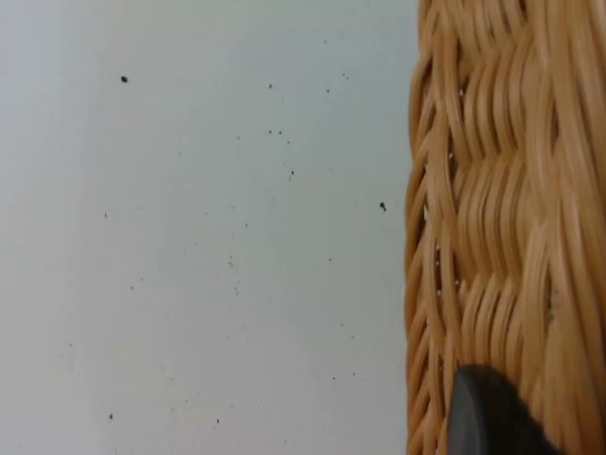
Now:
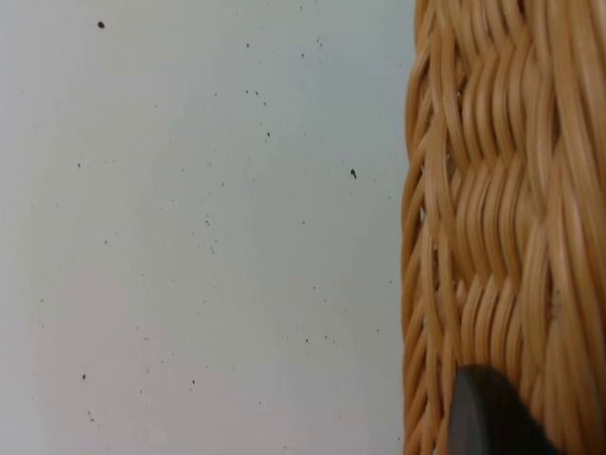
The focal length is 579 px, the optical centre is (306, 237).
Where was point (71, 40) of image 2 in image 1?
[99, 93]
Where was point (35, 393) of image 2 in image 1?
[69, 438]
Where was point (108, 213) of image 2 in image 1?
[137, 261]
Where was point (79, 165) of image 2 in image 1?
[108, 215]
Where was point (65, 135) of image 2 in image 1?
[95, 186]
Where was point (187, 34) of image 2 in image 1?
[214, 77]
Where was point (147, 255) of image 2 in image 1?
[175, 300]
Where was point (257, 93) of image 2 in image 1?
[284, 131]
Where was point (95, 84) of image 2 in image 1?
[123, 135]
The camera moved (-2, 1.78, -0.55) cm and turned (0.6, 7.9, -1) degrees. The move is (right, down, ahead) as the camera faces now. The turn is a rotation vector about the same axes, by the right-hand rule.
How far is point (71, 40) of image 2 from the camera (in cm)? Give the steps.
In image 1: (99, 93)
Lens distortion: small
Corrected for the turn = (99, 93) rotated by (-0.6, -7.9, 1) degrees = (7, 86)
Disparity in x = 7 − 71 = -64 px
Pixels from centre = 7 − 306 = -299 px
Depth = (focal length × move right − pixels from centre × move ahead) ÷ disparity = (579 × (-2) − (-299) × (-0.55)) ÷ (-64) = (-1158 − 164.45) ÷ (-64) = -1322.45 ÷ (-64) = 20.7 cm
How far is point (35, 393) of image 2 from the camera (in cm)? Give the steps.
In image 1: (69, 438)
Lens distortion: small
Corrected for the turn = (69, 438) rotated by (-0.6, -7.9, 1) degrees = (-36, 454)
Disparity in x = -36 − 35 = -71 px
Pixels from centre = -36 − 306 = -342 px
Depth = (focal length × move right − pixels from centre × move ahead) ÷ disparity = (579 × (-2) − (-342) × (-0.55)) ÷ (-71) = (-1158 − 188.1) ÷ (-71) = -1346.1 ÷ (-71) = 19.0 cm
